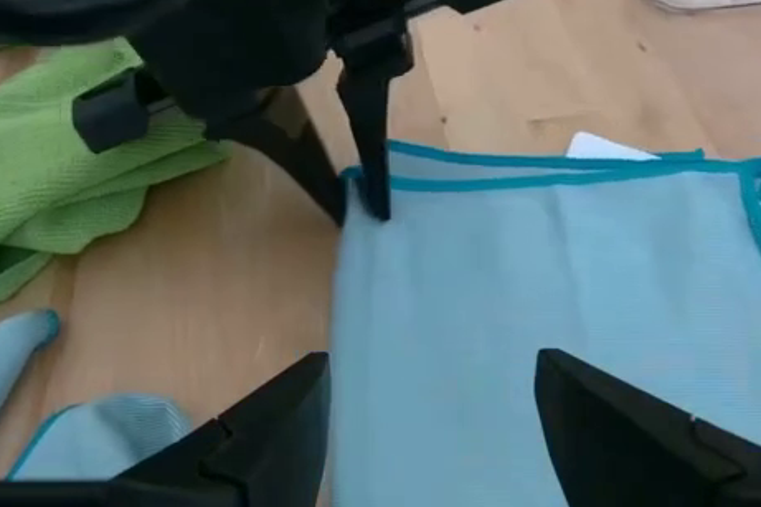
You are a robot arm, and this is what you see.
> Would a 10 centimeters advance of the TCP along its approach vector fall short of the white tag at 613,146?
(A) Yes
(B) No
(A) Yes
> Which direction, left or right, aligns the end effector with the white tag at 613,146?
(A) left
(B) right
(B) right
